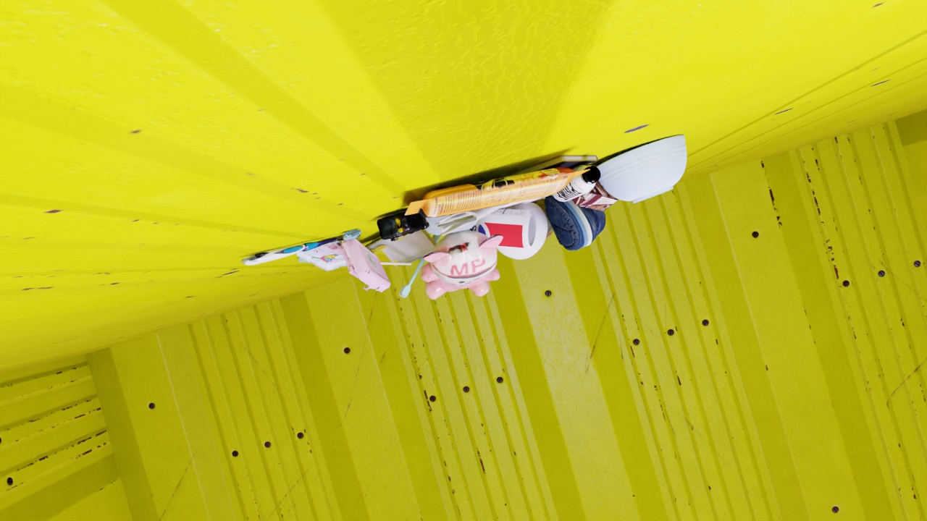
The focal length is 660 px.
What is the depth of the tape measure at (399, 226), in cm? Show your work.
Opposite edges: (379, 231), (426, 219)
Physical size parallel to the image plane: about 7.1 cm
Apparent size = sqrt((426 - 379)^2 + (231 - 219)^2) = 49 px
Distance = focal length * physical size / apparent size = 660 * 7.1 / 49 = 95.6 cm
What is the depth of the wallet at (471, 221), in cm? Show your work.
Opposite edges: (435, 223), (506, 206)
Physical size parallel to the image plane: about 10.8 cm
Apparent size = sqrt((506 - 435)^2 + (223 - 206)^2) = 73 px
Distance = focal length * physical size / apparent size = 660 * 10.8 / 73 = 97.6 cm
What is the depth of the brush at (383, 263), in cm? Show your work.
Opposite edges: (298, 260), (411, 264)
Physical size parallel to the image plane: about 21.7 cm
Apparent size = sqrt((411 - 298)^2 + (264 - 260)^2) = 113 px
Distance = focal length * physical size / apparent size = 660 * 21.7 / 113 = 126.7 cm
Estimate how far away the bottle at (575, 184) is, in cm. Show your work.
Opposite edges: (558, 201), (599, 170)
Physical size parallel to the image plane: about 7.5 cm
Apparent size = sqrt((599 - 558)^2 + (201 - 170)^2) = 51 px
Distance = focal length * physical size / apparent size = 660 * 7.5 / 51 = 97.1 cm
